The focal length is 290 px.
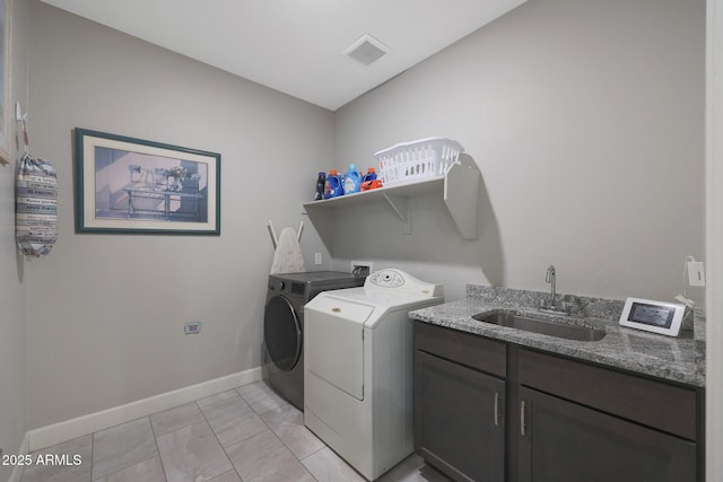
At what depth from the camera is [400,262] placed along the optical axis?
2424 mm

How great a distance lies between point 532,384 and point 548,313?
0.53 metres

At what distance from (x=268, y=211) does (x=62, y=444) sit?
77.2 inches

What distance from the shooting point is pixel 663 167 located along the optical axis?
4.25ft

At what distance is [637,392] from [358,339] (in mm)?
1080

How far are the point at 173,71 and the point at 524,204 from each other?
8.48ft

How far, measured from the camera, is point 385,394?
1541mm

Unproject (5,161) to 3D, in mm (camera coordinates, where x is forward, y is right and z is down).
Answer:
(1280, -1548, -343)

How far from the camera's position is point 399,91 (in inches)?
95.8

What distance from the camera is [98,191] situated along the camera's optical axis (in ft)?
6.15

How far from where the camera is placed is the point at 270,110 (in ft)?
8.74

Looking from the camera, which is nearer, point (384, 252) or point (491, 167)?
point (491, 167)

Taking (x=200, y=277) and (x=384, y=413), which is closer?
(x=384, y=413)

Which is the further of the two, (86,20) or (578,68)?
(86,20)

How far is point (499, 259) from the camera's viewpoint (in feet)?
5.95

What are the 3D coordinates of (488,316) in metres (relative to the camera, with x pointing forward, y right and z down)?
(1.60, 0.69, 0.41)

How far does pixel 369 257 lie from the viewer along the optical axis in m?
2.69

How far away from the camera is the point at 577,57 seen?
1.52 meters

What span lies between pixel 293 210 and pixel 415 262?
4.18ft

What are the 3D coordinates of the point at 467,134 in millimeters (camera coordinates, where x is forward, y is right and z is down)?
(1982, 710, -714)

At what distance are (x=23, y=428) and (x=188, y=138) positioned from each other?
196cm
